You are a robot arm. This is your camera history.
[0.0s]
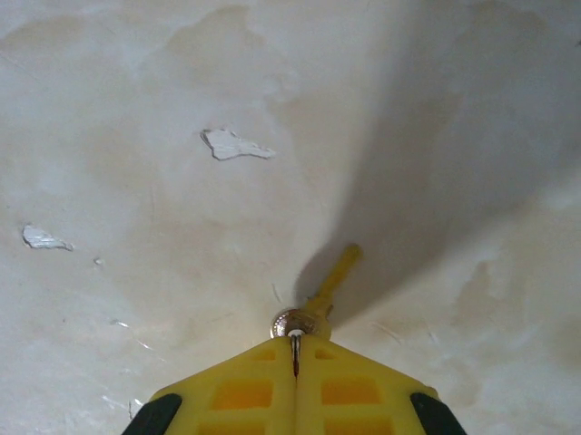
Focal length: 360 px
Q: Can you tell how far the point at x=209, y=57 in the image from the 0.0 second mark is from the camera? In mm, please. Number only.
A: 81
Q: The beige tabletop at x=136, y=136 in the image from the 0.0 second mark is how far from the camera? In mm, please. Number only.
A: 84
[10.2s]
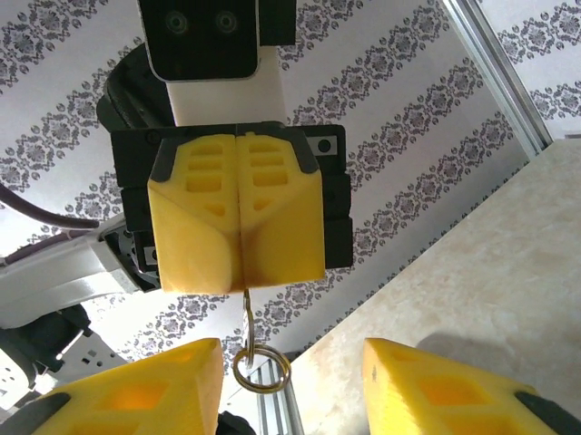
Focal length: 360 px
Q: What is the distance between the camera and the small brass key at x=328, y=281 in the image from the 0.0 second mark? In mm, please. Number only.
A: 94
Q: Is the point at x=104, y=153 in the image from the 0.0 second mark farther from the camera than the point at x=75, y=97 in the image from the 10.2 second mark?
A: No.
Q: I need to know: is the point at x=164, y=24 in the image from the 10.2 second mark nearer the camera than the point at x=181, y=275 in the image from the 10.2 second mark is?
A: No.
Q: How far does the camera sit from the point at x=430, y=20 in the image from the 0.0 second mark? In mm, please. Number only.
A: 82
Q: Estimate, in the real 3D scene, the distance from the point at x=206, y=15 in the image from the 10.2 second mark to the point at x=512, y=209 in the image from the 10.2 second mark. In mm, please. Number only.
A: 660
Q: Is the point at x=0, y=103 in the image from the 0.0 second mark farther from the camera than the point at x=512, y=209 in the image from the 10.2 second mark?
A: No.
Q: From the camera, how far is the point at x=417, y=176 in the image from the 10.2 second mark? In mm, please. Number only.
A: 752
